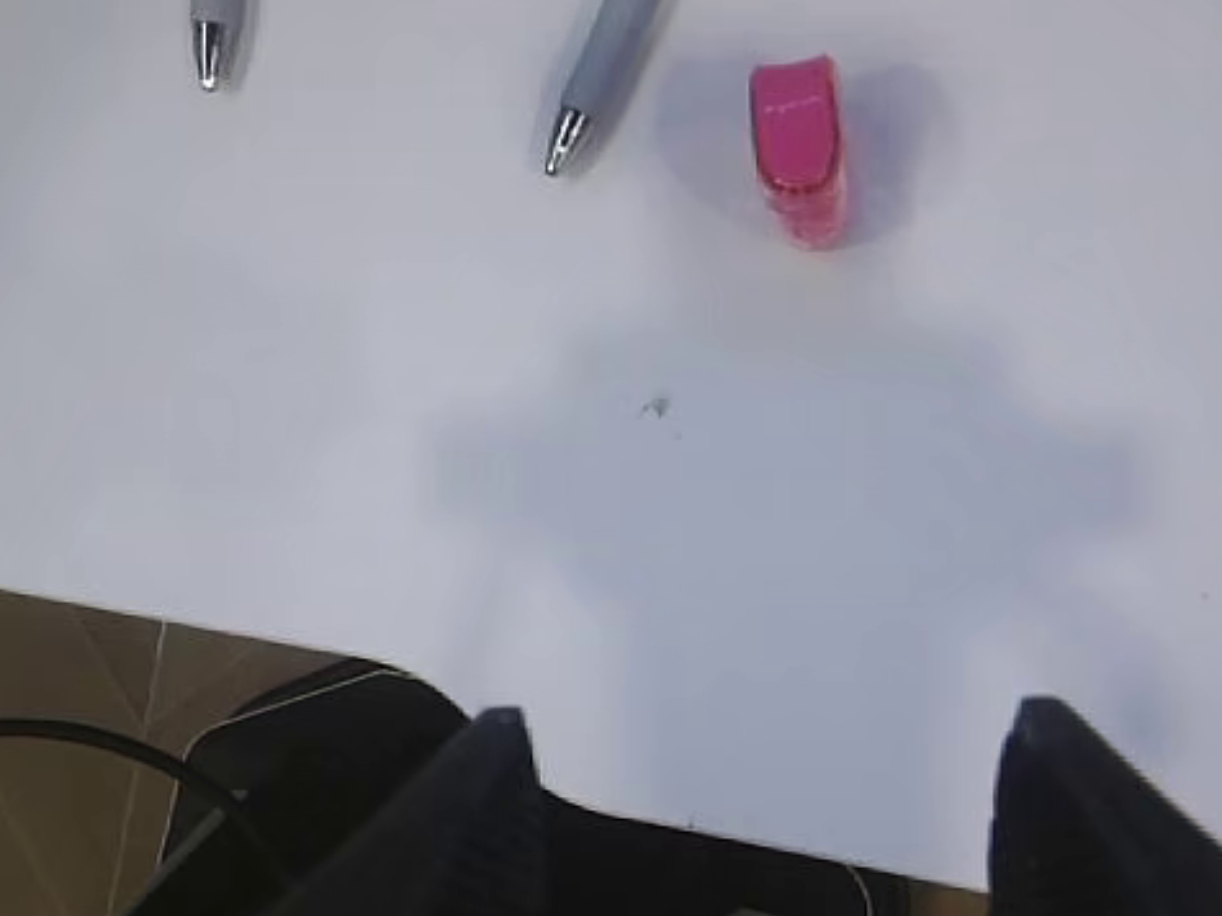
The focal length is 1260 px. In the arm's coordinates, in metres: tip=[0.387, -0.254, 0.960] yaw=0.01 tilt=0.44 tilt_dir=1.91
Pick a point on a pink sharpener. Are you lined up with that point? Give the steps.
Pink sharpener: pixel (798, 145)
Going straight down, the gripper lands at: (856, 573)
Offset right in the image ≈ -0.011 m
Offset up in the image ≈ 0.094 m
Image right, in the arm's axes = (cos(yaw), sin(yaw)) = (cos(0.01), sin(0.01)) = (1.000, 0.010)
Image up, in the arm's axes = (-sin(yaw), cos(yaw)) = (-0.010, 1.000)
Move = offset right × image right + offset up × image up = -0.011 × (1.000, 0.010) + 0.094 × (-0.010, 1.000) = (-0.012, 0.094) m
New position = tip + move = (0.387, -0.254) + (-0.012, 0.094) = (0.375, -0.160) m
Length of the move = √((-0.012)² + 0.094²) = 0.095 m
Lined up (within 0.02 m)? 0.095 ≥ 0.02, so no
